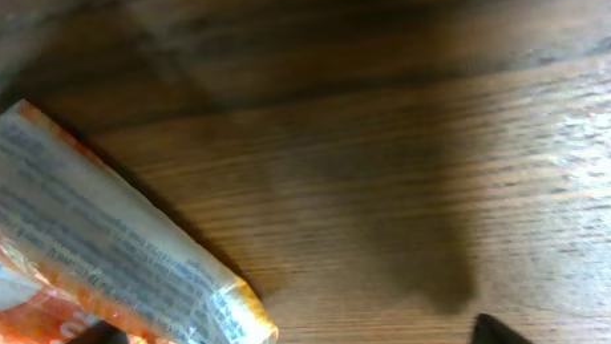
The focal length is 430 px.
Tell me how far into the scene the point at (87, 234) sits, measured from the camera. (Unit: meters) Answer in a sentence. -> The range from the camera to the point at (87, 234) is 0.08m.
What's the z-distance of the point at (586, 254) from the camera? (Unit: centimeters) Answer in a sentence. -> The range from the camera to the point at (586, 254) is 8cm.
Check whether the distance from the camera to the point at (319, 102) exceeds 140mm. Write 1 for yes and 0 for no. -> 0
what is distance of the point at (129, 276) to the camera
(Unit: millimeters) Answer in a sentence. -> The z-distance from the camera to the point at (129, 276) is 84mm.
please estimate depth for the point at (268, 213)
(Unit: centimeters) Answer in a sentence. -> The distance from the camera to the point at (268, 213) is 9cm.
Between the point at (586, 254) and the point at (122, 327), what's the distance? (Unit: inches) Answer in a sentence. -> The point at (586, 254) and the point at (122, 327) sit about 4in from each other.
